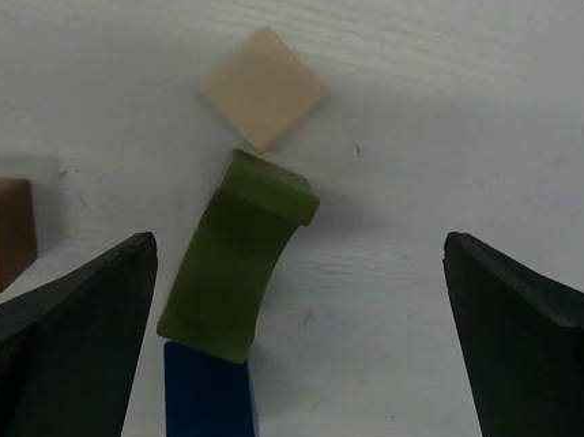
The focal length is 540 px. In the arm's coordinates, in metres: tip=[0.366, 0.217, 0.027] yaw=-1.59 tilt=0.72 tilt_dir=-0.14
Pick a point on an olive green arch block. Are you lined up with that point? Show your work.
Olive green arch block: pixel (237, 257)
Where the gripper would land if lowered vertically: (299, 220)
Error right in the picture ≈ -0.019 m
Error up in the picture ≈ -0.011 m
Picture right, in the arm's axes = (cos(yaw), sin(yaw)) = (cos(-1.59), sin(-1.59)) = (-0.019, -1.000)
Picture up, in the arm's axes = (-sin(yaw), cos(yaw)) = (1.000, -0.019)
Move = error right · picture right + error up · picture up = -0.019 · (-0.019, -1.000) + (-0.011) · (1.000, -0.019) = (-0.011, 0.019) m
Target = tip + move = (0.366, 0.217) + (-0.011, 0.019) = (0.355, 0.236) m
Distance to move = √((-0.011)² + 0.019²) = 0.022 m
Lined up (within 0.02 m)? 0.022 ≥ 0.02, so no
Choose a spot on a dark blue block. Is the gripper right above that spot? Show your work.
Dark blue block: pixel (210, 421)
Where the gripper would land if lowered vertically: (299, 220)
Error right in the picture ≈ -0.030 m
Error up in the picture ≈ -0.073 m
Picture right, in the arm's axes = (cos(yaw), sin(yaw)) = (cos(-1.59), sin(-1.59)) = (-0.019, -1.000)
Picture up, in the arm's axes = (-sin(yaw), cos(yaw)) = (1.000, -0.019)
Move = error right · picture right + error up · picture up = -0.030 · (-0.019, -1.000) + (-0.073) · (1.000, -0.019) = (-0.072, 0.031) m
Target = tip + move = (0.366, 0.217) + (-0.072, 0.031) = (0.294, 0.248) m
Distance to move = √((-0.072)² + 0.031²) = 0.078 m
Lined up (within 0.02 m)? 0.078 ≥ 0.02, so no
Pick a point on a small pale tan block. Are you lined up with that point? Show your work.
Small pale tan block: pixel (264, 89)
Where the gripper would land if lowered vertically: (299, 220)
Error right in the picture ≈ -0.010 m
Error up in the picture ≈ 0.040 m
Picture right, in the arm's axes = (cos(yaw), sin(yaw)) = (cos(-1.59), sin(-1.59)) = (-0.019, -1.000)
Picture up, in the arm's axes = (-sin(yaw), cos(yaw)) = (1.000, -0.019)
Move = error right · picture right + error up · picture up = -0.010 · (-0.019, -1.000) + 0.040 · (1.000, -0.019) = (0.040, 0.009) m
Target = tip + move = (0.366, 0.217) + (0.040, 0.009) = (0.406, 0.226) m
Distance to move = √(0.040² + 0.009²) = 0.041 m
Lined up (within 0.02 m)? 0.041 ≥ 0.02, so no
